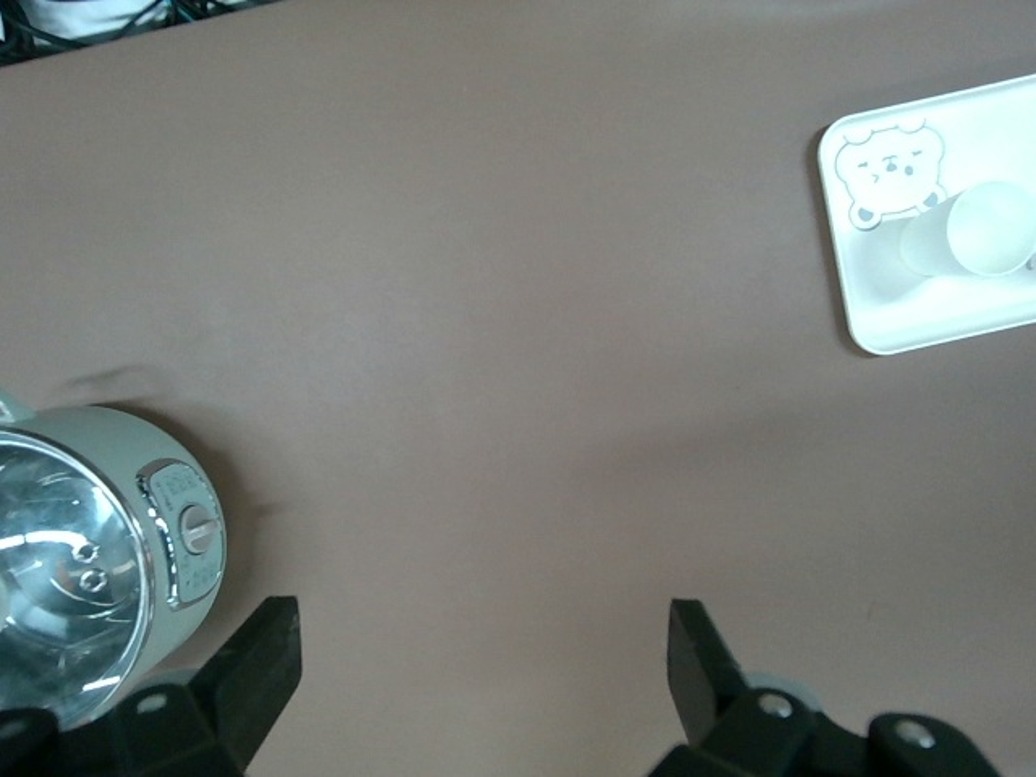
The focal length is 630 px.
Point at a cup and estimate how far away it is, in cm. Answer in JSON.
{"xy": [980, 233], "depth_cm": 52.6}
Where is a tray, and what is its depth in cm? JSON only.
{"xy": [894, 161], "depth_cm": 57.5}
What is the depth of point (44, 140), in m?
0.57
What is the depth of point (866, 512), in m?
0.60
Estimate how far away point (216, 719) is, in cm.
11.4
